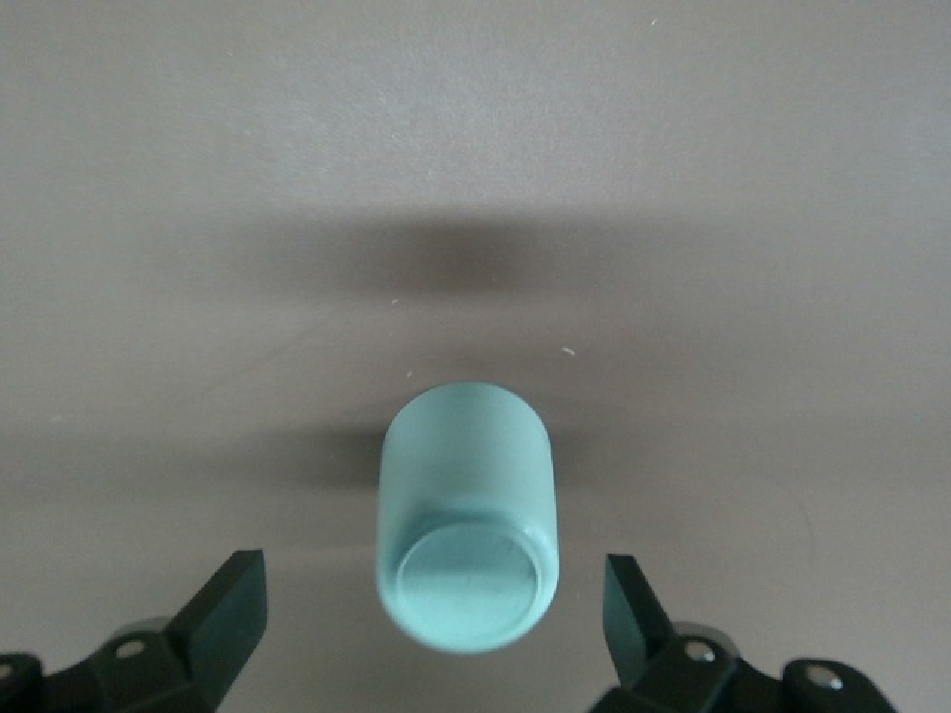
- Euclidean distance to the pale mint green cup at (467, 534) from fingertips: 1.2 cm
